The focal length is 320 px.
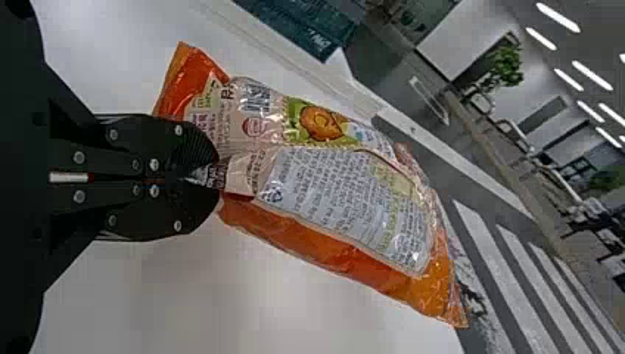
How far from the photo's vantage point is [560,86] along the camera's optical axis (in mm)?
10045

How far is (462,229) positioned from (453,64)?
8.294 meters

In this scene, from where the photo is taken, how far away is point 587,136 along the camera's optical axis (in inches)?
417.33

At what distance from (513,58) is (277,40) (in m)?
8.480

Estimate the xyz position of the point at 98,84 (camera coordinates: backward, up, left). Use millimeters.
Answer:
(-303, 87, 210)

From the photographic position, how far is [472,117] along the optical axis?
7.960 m

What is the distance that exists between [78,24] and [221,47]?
0.205 meters

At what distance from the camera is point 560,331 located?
2978 millimetres

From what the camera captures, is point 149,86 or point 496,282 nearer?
point 149,86

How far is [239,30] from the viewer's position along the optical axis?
0.576 m

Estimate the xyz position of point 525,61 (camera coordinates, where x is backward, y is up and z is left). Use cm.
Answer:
(-946.9, 341.5, -620.2)

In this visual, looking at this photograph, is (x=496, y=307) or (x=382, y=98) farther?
(x=382, y=98)

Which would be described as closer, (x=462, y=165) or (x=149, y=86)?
(x=149, y=86)

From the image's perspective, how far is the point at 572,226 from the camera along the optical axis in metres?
5.621

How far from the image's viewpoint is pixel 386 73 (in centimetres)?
517.5

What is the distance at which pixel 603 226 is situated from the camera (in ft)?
22.110

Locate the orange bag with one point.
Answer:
(347,205)

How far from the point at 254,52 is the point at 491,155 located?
7.060 metres
